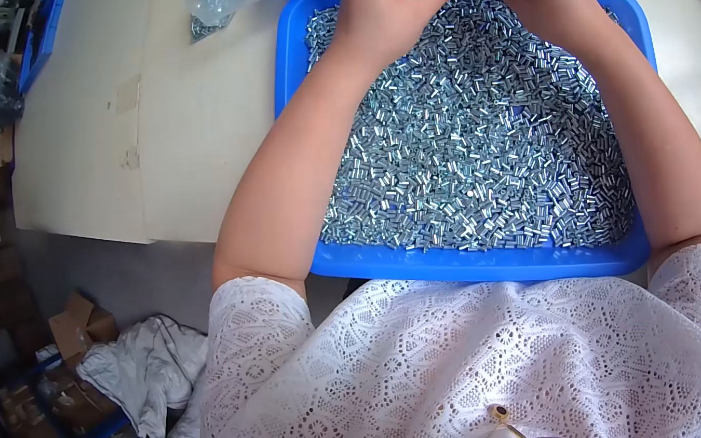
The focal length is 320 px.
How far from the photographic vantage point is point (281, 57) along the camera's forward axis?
28.8 cm

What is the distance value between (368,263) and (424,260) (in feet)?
0.187

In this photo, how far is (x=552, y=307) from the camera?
0.219m

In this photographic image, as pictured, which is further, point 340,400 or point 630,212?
point 630,212

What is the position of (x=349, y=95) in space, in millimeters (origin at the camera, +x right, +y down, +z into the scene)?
(-2, -92, 228)

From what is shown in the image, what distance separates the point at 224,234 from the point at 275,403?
0.150 metres

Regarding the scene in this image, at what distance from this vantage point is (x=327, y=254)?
33.8 cm

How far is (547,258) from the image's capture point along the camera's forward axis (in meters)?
0.271

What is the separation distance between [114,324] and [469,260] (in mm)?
3185

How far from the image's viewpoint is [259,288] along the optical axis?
0.250m

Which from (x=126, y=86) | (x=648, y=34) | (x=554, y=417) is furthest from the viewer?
(x=126, y=86)

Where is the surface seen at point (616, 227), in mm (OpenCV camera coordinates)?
(263, 11, 239)

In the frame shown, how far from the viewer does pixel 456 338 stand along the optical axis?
0.740 feet

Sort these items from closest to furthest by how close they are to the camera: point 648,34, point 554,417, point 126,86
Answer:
point 554,417
point 648,34
point 126,86

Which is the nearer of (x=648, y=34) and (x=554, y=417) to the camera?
(x=554, y=417)

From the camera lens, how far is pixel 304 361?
0.646 feet

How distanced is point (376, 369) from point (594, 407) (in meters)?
0.151

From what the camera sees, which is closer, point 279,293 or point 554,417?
point 554,417

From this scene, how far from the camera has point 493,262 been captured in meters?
0.291

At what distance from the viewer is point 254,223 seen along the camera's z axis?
0.251 metres

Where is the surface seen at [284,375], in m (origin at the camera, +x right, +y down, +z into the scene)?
(-0.044, 0.098, 0.182)

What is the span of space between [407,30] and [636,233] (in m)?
0.292

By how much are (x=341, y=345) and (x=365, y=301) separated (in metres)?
0.054
